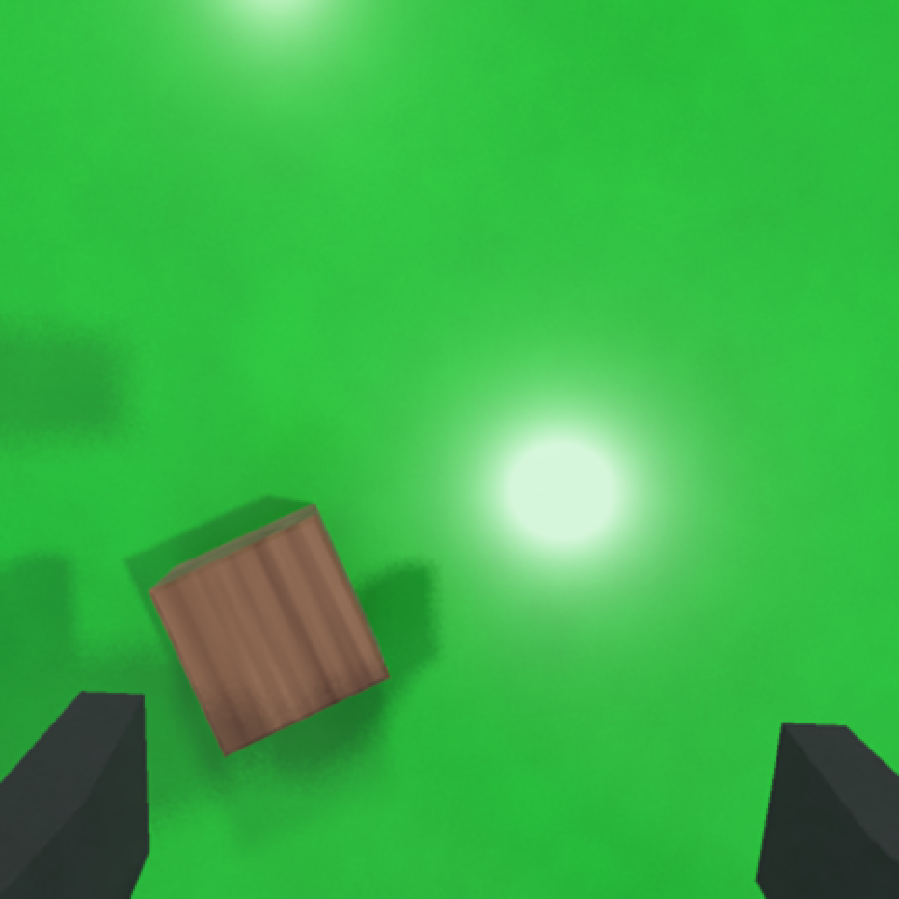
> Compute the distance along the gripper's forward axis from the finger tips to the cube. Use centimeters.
6.3
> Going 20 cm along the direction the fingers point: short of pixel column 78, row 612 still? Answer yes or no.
no
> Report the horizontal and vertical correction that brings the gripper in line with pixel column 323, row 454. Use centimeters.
left: 2.6, then up: 1.5
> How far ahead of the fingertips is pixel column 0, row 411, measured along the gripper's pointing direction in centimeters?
10.3
